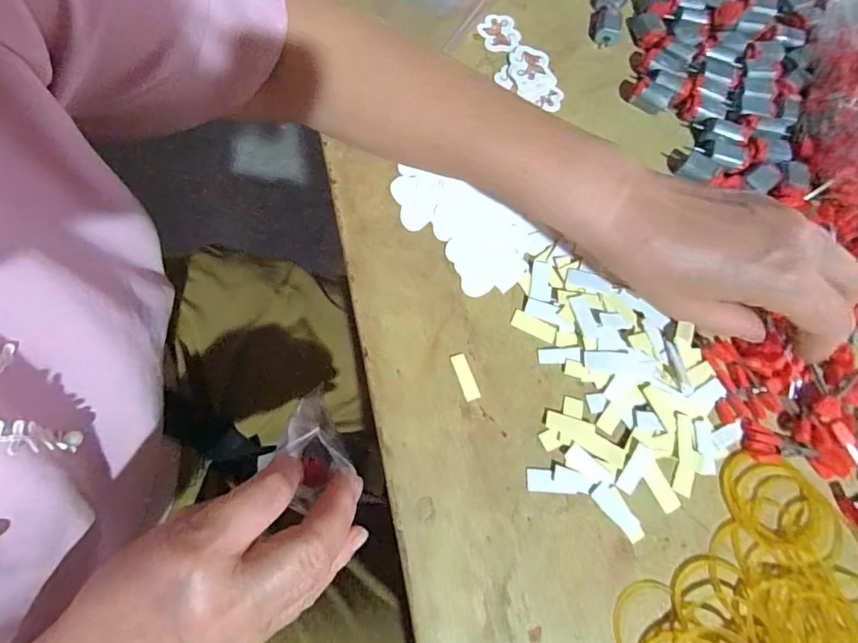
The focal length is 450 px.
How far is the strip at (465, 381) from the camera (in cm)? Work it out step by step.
Endpoints: (456, 354), (474, 402)
True size ≈ 3.2 cm
Size in pixels = √((474 - 456)² + (402 - 354)²) = 51 px
Distance from the camera = focal length × true size / size in pixels = 450 × 3.2 / 51 = 28.2 cm
